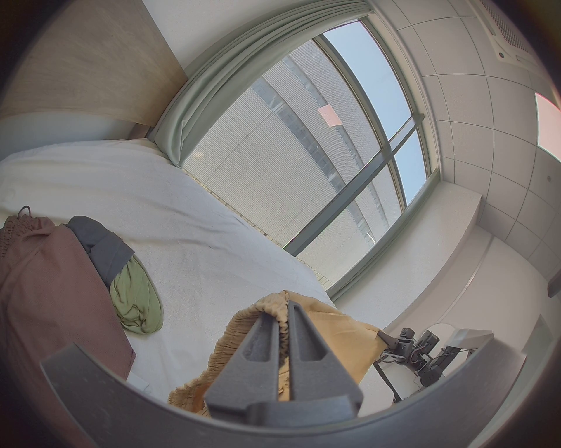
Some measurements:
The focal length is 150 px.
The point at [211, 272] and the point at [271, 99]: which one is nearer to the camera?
point at [211, 272]
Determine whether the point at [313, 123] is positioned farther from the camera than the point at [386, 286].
No.
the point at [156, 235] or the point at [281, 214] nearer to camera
point at [156, 235]
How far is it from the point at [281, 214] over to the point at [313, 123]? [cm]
88.9
